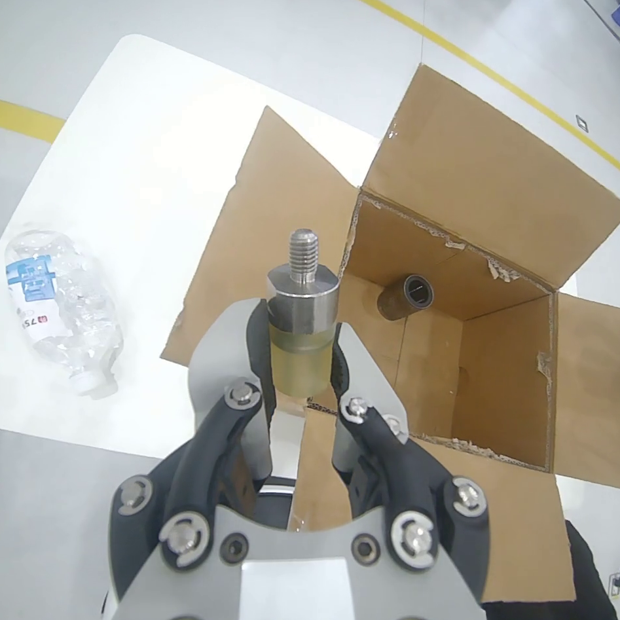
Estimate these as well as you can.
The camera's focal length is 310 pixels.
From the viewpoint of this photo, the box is 432mm away.
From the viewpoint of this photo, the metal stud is 114mm away.
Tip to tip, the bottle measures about 193mm.
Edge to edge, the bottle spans 95mm.
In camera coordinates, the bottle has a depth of 314mm.
